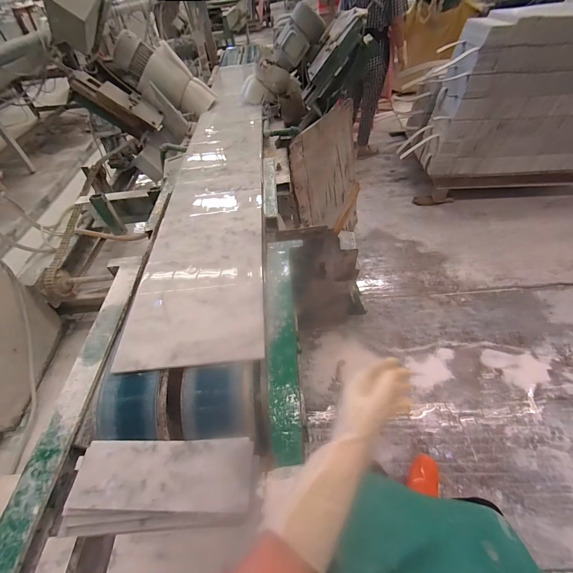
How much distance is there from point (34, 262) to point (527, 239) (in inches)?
119.53

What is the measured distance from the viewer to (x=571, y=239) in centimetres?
162.9

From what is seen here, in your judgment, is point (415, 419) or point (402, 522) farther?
point (415, 419)

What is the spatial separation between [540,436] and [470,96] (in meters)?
1.512

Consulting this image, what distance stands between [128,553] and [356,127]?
267.2 centimetres

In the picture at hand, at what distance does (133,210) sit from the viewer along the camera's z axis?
54.36 inches

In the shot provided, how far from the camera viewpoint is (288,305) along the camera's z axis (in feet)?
2.221

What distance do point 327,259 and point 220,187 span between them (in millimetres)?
459

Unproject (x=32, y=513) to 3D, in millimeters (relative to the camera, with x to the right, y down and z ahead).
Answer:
(-399, 356, 457)

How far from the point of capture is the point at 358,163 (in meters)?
2.338

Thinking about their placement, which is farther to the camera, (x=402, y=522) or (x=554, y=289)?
(x=554, y=289)

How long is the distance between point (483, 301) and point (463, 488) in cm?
84.8

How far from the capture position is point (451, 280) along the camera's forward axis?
60.22 inches

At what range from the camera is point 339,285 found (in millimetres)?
1205

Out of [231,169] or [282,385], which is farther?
[231,169]

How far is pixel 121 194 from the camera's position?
4.325 feet

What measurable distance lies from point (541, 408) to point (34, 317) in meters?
2.156

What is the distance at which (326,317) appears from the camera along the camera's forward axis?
52.81 inches

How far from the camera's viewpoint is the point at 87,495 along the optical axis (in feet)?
1.580

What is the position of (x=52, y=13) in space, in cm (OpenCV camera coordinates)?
(-79.6, -92.7, 99.0)

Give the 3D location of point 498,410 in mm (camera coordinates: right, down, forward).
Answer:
(819, 479, 1123)

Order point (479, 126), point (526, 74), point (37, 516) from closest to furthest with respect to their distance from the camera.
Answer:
point (37, 516) → point (526, 74) → point (479, 126)

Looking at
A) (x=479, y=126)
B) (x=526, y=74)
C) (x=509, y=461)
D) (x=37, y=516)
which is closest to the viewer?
(x=37, y=516)
